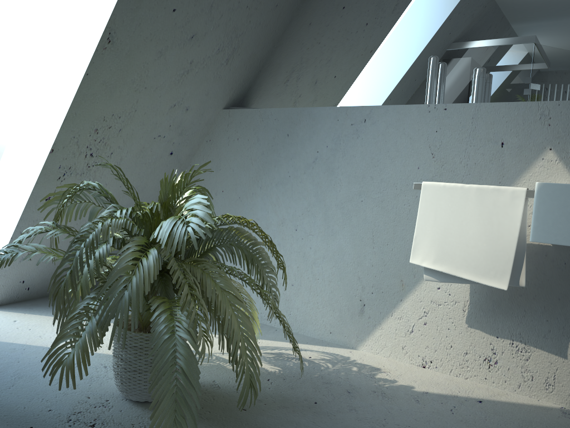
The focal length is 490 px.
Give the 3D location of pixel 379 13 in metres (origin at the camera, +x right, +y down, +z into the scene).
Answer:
(0.48, -1.02, 2.51)

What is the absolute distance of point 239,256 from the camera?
191cm

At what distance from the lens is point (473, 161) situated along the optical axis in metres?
2.17

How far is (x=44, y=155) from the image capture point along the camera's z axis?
237 centimetres

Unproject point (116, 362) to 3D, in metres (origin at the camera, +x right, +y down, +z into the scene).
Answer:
(-0.62, 0.55, 1.82)

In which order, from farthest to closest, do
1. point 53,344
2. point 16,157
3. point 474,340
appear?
point 16,157, point 474,340, point 53,344

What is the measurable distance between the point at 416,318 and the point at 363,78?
4.07 ft

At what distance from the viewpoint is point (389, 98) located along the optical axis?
2.50 meters

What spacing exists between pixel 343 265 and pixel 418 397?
2.50ft

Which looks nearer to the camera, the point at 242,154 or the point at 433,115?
the point at 433,115

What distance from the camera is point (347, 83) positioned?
2.63m

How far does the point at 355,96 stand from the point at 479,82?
2.13ft

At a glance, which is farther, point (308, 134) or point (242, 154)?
point (242, 154)

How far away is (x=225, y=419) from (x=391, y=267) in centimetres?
109

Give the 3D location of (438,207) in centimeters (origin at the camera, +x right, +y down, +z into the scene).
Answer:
(64, -3, 205)

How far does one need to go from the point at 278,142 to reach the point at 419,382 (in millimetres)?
1420

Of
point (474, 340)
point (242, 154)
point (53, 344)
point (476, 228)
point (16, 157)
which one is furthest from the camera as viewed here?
point (242, 154)

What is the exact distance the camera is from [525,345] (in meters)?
2.07

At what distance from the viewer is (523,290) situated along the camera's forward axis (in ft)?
6.79

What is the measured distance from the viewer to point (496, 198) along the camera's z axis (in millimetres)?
1926

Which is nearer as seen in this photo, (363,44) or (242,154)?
(363,44)

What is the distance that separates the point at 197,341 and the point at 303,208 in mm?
1369

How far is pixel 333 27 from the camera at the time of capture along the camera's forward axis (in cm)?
266
